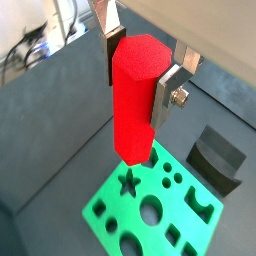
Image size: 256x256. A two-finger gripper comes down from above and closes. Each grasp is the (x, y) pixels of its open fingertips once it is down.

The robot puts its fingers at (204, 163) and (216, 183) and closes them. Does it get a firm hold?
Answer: No

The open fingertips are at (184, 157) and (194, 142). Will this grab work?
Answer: No

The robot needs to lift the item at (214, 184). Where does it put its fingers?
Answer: [[212, 186], [221, 168]]

